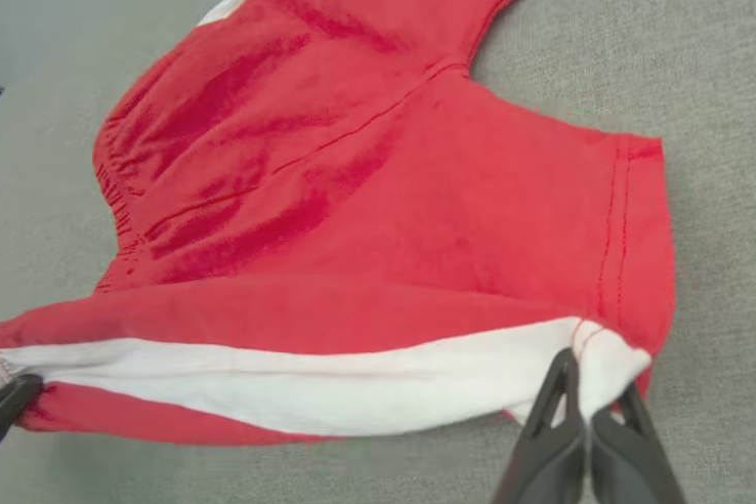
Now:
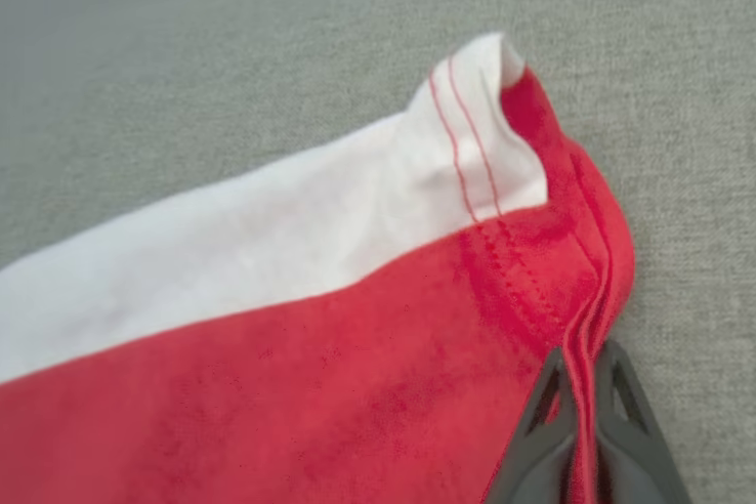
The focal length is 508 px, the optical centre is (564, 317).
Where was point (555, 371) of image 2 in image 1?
on the gripper
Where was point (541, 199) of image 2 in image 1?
out of view
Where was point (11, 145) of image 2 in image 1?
out of view
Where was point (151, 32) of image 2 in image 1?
out of view
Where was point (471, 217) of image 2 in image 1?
out of view
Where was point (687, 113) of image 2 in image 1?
out of view
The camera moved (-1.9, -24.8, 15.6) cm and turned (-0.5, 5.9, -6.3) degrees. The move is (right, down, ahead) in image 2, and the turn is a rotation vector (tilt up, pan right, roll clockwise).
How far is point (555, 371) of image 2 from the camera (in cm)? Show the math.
In image 1: it moves with the camera, so can't triangulate
Estimated depth ≈ 9.5 cm
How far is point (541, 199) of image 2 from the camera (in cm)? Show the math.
In image 1: out of view, so can't triangulate
Estimated depth ≈ 11.3 cm
